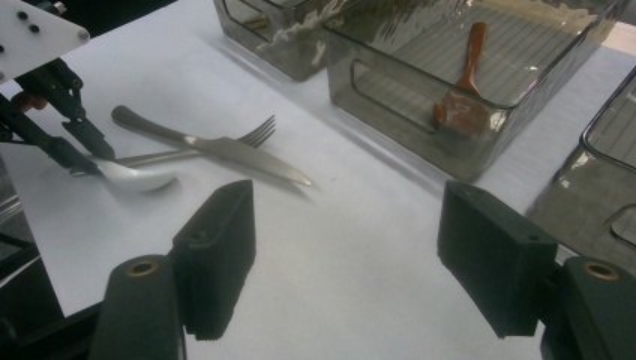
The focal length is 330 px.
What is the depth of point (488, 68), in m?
0.32
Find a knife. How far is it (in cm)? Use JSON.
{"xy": [225, 147], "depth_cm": 27.8}
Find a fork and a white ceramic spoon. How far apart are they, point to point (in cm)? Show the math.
Fork: at (255, 138), depth ≈ 28.4 cm
White ceramic spoon: at (131, 179), depth ≈ 26.4 cm
Offset across the image ≈ 10.4 cm
Depth offset = 28.4 - 26.4 = 2.0 cm
Total distance = √(offset across the image² + depth offset²) = √(10.4² + 2.0²) = 10.6 cm
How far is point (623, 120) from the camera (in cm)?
26.5
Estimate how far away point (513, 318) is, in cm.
7.2
